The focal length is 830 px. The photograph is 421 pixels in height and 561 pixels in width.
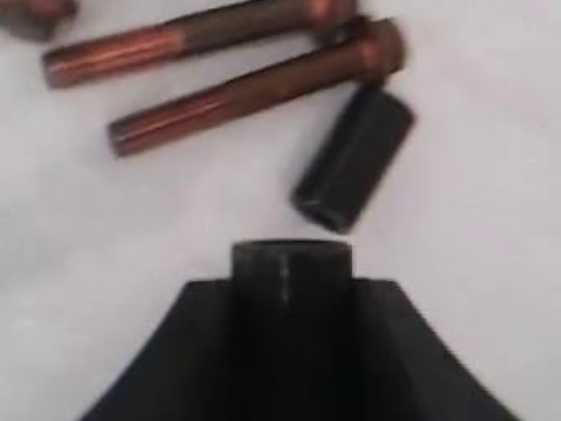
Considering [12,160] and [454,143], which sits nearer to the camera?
[12,160]

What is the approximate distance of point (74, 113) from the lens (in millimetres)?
172

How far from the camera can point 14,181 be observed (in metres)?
0.170

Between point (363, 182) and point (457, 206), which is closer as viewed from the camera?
point (363, 182)

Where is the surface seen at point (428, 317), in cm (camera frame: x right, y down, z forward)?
(3.7, 2.6, 20.9)

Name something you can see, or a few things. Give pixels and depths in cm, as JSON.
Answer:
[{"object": "black sleeve", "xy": [292, 384], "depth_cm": 10.3}]

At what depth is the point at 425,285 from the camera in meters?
0.208

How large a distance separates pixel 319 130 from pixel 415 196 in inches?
1.20

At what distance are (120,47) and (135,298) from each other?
0.178 feet

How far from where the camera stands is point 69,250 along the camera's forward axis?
6.91 inches

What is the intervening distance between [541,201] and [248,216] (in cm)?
8.1

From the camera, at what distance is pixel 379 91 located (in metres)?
0.183

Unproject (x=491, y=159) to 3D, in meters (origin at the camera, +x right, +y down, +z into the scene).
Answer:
(0.053, -0.013, 0.211)

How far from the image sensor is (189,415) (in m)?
0.084

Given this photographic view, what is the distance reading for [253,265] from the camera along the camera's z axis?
10.5 centimetres

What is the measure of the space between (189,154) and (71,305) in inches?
1.58

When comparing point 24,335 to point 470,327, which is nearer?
point 24,335

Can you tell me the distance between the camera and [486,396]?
8.7 centimetres
